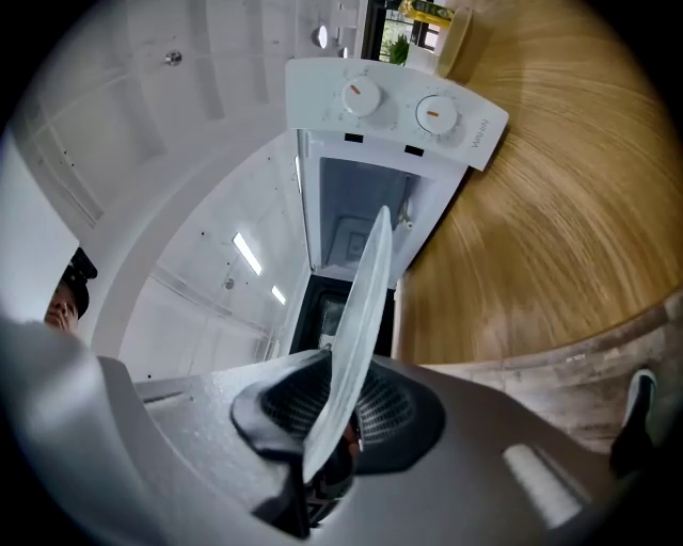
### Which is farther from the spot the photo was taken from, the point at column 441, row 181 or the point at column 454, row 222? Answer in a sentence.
The point at column 454, row 222 sits farther back.

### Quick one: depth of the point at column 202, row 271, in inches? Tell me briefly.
About 98.4 in from the camera.

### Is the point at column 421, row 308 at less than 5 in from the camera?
No

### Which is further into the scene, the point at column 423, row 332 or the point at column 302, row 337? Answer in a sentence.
I think the point at column 302, row 337.

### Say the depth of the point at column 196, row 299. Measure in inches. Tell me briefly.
Approximately 95.5 in.

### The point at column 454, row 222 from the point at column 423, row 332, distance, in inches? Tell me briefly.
About 8.2 in.

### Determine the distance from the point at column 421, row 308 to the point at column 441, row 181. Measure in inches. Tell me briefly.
About 9.4 in.

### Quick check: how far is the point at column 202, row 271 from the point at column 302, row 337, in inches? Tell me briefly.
About 130.8 in, straight-line.

